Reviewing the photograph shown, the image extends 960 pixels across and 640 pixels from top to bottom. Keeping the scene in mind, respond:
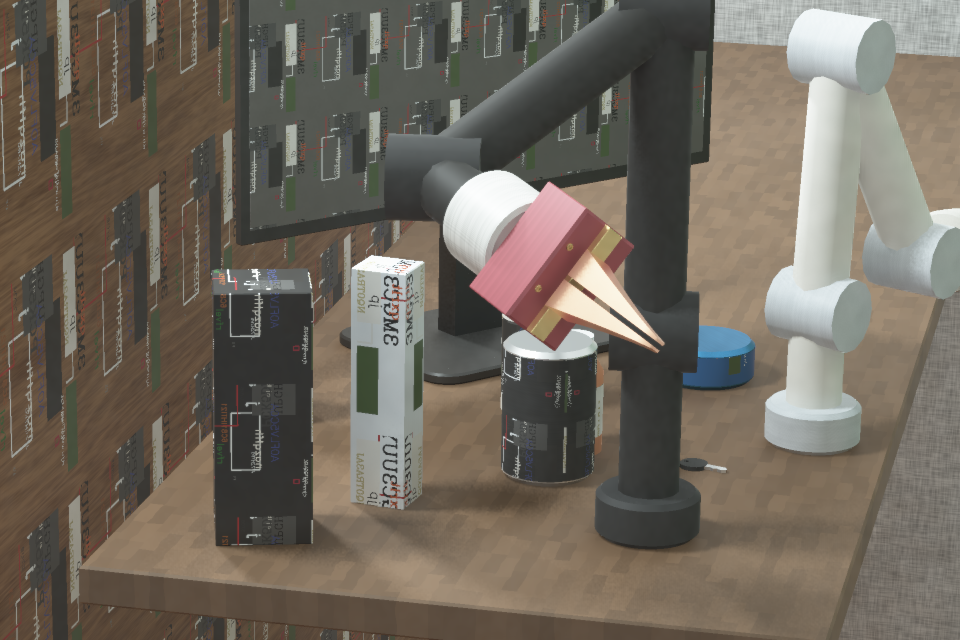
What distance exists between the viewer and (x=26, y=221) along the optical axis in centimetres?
259.0

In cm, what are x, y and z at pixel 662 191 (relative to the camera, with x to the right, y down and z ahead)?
(13.2, -9.3, 228.5)

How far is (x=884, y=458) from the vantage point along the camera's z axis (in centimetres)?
254.8

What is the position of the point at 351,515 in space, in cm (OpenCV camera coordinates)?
(-9.8, 14.9, 240.2)

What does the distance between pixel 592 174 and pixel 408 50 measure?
0.25 metres

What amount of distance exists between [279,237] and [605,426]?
1.046 ft

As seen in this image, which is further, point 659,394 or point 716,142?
point 716,142

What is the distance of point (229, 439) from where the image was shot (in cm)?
231.2

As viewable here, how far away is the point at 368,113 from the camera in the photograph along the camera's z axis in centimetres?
268.3

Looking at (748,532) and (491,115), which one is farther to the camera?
(748,532)

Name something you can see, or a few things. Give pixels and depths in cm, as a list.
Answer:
- box (387, 381): 238.9 cm

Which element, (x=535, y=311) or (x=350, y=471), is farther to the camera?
(x=350, y=471)

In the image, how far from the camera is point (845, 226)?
2.52 m

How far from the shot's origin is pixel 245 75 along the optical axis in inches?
102.22

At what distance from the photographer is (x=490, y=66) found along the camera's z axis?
2.75m

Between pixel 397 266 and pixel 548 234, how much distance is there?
337mm

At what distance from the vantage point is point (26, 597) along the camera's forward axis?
104.80 inches

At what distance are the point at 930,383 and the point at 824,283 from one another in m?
1.69
